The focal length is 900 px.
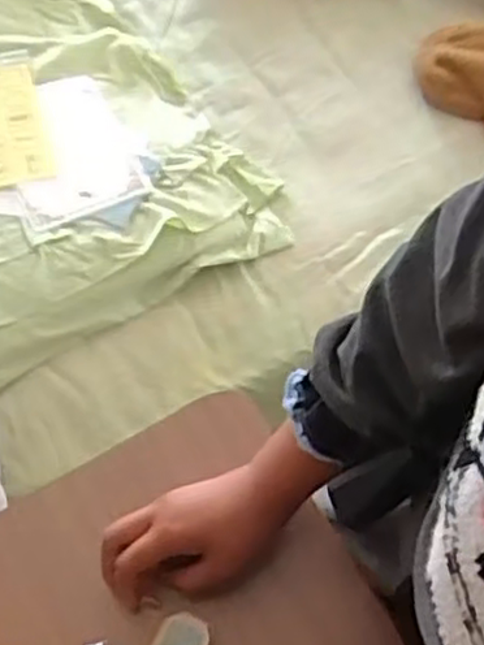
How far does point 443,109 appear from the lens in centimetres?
121.8

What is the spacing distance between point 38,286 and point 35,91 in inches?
11.62

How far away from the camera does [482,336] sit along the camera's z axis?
0.43 metres

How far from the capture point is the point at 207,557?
619 mm

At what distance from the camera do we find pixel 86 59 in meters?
1.28

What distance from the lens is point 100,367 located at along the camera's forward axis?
1102mm

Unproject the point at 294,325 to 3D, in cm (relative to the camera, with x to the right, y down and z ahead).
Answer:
(6.6, 0.4, 110.5)

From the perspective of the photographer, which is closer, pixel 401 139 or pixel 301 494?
pixel 301 494

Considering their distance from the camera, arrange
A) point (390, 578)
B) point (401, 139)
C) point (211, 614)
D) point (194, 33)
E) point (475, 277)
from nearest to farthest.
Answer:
point (475, 277)
point (390, 578)
point (211, 614)
point (401, 139)
point (194, 33)

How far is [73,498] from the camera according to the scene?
70.9 cm

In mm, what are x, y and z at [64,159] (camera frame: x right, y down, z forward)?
(-223, -207, 1182)

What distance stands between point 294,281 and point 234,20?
474mm

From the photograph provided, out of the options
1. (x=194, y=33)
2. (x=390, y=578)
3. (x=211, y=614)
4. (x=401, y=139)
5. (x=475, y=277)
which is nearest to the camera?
(x=475, y=277)

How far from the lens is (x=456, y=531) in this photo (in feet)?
1.14

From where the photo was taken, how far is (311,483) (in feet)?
2.02

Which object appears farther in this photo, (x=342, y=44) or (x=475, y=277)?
(x=342, y=44)

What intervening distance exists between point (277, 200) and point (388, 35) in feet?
1.01

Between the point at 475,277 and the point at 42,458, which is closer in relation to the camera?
the point at 475,277

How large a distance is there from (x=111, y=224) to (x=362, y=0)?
53.9cm

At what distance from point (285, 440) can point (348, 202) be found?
645mm

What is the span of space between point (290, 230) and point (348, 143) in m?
0.17

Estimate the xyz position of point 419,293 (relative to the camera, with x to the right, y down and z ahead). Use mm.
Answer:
(95, -16, 473)

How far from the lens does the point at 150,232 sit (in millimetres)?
1107
